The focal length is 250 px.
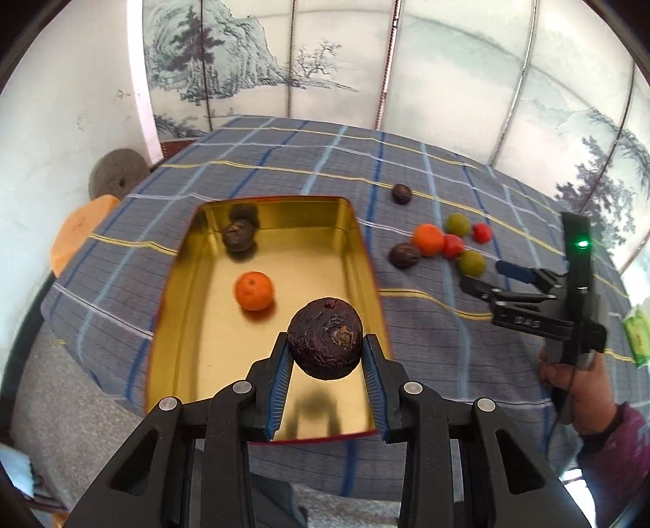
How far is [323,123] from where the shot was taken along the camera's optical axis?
0.598 meters

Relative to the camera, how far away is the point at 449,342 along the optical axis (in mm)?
225

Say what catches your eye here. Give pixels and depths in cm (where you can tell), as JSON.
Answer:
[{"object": "painted screen", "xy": [284, 61], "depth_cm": 84.0}, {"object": "green packet", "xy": [638, 333]}, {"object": "gold tin", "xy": [178, 284], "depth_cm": 21.0}, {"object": "dark wrinkled passion fruit", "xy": [326, 338], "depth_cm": 10.5}, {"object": "orange stool", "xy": [81, 231]}]

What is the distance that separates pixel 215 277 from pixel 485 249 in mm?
375

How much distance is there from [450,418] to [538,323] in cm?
17.0

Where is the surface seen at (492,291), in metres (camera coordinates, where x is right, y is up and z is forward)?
(0.160, -0.016, 0.201)

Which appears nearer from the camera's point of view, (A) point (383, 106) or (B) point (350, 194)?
(B) point (350, 194)

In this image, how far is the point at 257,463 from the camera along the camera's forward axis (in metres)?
0.152

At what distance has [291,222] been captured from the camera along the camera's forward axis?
0.302m

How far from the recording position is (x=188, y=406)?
2.71 inches

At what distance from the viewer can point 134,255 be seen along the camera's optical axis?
266 mm

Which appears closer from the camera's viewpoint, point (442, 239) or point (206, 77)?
point (442, 239)

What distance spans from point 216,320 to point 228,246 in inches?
3.48

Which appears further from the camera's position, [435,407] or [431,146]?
[431,146]

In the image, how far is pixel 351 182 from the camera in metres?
0.392

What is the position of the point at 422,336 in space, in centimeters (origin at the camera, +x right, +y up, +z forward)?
(9.6, -6.2, 23.0)

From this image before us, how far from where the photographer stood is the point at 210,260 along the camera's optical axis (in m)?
0.276

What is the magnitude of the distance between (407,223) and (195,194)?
33.3cm
